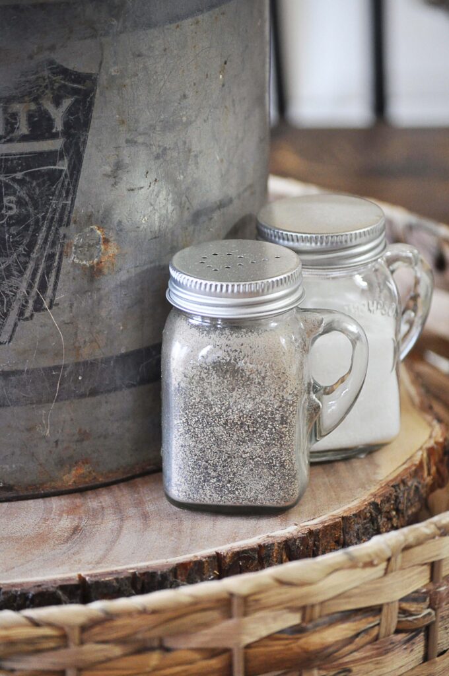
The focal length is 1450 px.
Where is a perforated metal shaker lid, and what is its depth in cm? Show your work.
Pixel: (234, 278)
Opposite edges: (170, 280), (301, 278)
Apparent size = √((301 - 170)² + (280 - 278)²) = 131 px
Real size ≈ 4.1 cm
Depth = focal length × real size / apparent size = 1450 × 4.1 / 131 = 45.4 cm
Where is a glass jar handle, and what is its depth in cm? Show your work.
Pixel: (348, 381)
Opposite edges: (331, 431), (343, 313)
Apparent size = √((343 - 331)² + (431 - 313)²) = 119 px
Real size ≈ 3.9 cm
Depth = focal length × real size / apparent size = 1450 × 3.9 / 119 = 47.5 cm
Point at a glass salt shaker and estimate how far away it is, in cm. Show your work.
Pixel: (245, 377)
Opposite edges: (241, 511), (249, 242)
Apparent size = √((249 - 241)² + (511 - 242)²) = 269 px
Real size ≈ 8.5 cm
Depth = focal length × real size / apparent size = 1450 × 8.5 / 269 = 45.8 cm
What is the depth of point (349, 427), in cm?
50.3
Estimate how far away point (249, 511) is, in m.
0.47
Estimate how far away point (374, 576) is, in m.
0.44
